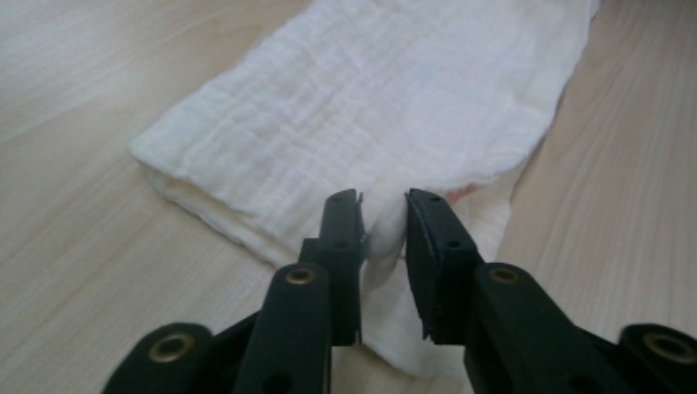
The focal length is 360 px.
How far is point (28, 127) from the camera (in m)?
0.15
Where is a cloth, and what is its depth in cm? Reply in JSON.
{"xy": [393, 97], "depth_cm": 17.2}
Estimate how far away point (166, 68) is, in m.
0.17
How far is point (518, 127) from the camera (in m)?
0.17
